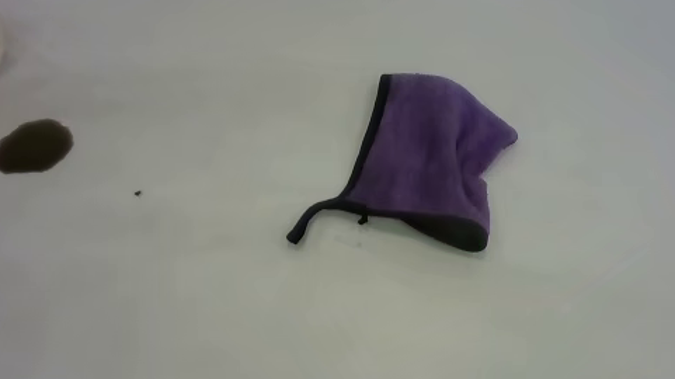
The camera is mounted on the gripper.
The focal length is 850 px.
(1) More than 3 cm wide: is that true of the stain? (yes/no)
Solution: yes
